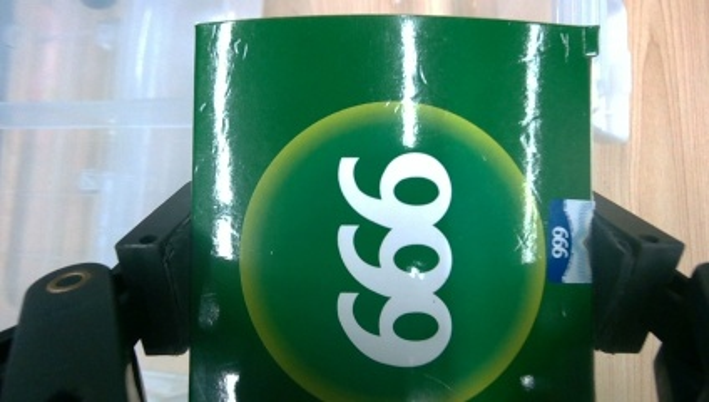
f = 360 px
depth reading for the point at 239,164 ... 73 millimetres
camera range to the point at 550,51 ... 73 millimetres
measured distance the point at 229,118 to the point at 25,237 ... 303 millimetres
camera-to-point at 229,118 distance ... 73 millimetres
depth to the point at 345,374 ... 74 millimetres
